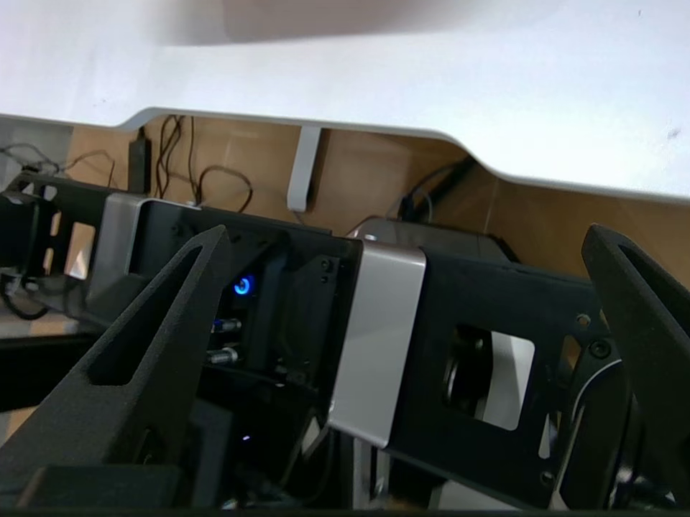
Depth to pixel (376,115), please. From the lens, pixel (376,115) is about 36.6 centimeters away.
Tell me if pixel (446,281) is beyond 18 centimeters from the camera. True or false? true
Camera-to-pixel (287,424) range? The camera is separated from pixel (287,424) by 38.8 centimeters.
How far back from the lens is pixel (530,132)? The scene depth at pixel (530,132) is 30.8 centimeters.
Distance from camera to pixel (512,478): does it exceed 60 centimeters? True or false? false
